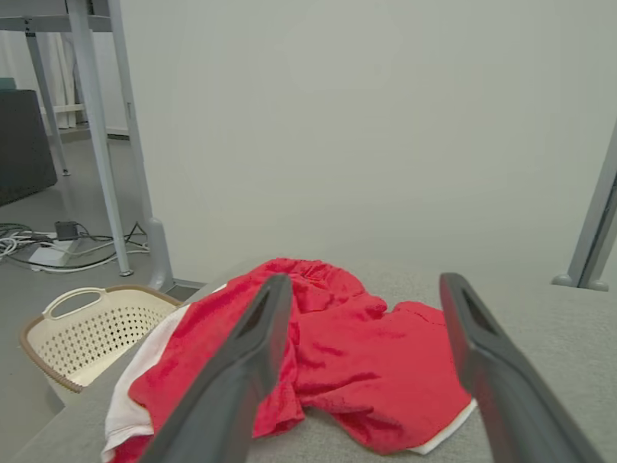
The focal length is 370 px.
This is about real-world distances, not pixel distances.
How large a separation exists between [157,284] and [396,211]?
2.148ft

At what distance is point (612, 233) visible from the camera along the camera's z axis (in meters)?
0.635

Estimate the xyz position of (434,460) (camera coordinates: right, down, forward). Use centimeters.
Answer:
(7.6, 14.1, 21.0)

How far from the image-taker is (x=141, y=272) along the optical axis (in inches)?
50.70

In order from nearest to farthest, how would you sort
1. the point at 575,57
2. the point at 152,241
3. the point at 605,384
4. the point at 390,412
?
1. the point at 390,412
2. the point at 605,384
3. the point at 575,57
4. the point at 152,241

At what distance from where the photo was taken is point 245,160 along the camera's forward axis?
849 mm

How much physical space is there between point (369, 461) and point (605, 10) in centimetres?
73.7

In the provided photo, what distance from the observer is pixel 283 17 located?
0.717 meters

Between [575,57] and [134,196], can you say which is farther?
[134,196]

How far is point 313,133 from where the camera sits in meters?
0.774

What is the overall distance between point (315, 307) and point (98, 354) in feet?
2.348

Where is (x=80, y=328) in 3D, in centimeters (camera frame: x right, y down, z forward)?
(-46.4, 20.2, 83.8)

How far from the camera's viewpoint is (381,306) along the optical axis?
0.342m

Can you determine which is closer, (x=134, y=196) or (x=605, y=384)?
(x=605, y=384)

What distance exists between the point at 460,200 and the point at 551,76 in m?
0.266

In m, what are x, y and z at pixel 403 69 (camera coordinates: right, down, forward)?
(0.172, -0.294, 0.676)

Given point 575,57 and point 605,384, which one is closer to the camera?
point 605,384

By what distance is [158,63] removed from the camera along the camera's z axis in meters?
0.833

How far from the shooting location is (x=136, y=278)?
125.4 centimetres

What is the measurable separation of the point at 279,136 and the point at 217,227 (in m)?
0.280

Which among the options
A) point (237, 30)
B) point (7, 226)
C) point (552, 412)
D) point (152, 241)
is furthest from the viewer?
point (7, 226)

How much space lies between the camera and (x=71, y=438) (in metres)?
0.261

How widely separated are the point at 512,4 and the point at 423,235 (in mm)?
436
